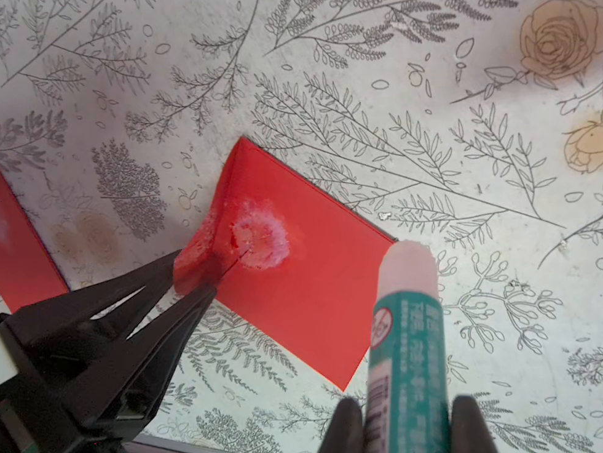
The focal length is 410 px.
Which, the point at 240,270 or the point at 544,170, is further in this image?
the point at 240,270

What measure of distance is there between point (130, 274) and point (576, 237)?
0.739 feet

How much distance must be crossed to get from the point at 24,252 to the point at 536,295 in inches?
14.49

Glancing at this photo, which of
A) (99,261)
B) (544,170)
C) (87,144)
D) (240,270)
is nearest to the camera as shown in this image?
(544,170)

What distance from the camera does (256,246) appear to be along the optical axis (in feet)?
0.79

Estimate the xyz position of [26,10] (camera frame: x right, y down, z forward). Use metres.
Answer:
(-0.148, -0.114, 0.268)

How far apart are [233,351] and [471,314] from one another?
0.16 m

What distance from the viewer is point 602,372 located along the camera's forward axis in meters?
0.15

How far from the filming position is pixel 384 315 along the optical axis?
3.80 inches

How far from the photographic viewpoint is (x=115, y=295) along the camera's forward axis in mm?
244

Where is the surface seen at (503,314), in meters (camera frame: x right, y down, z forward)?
(0.090, 0.037, 0.172)

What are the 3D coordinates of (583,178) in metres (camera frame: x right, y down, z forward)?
(0.103, -0.016, 0.132)

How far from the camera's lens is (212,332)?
0.29 meters

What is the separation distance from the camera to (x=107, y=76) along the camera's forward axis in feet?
0.83

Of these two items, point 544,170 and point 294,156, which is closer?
point 544,170

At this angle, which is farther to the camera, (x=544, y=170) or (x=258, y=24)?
(x=258, y=24)

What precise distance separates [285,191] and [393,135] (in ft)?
0.22

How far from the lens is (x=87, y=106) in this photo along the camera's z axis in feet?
0.89

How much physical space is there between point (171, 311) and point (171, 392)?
129 mm

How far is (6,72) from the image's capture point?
302 mm

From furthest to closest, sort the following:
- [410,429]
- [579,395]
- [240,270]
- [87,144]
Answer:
[87,144]
[240,270]
[579,395]
[410,429]

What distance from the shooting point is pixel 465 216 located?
166mm

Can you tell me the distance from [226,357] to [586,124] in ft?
0.82
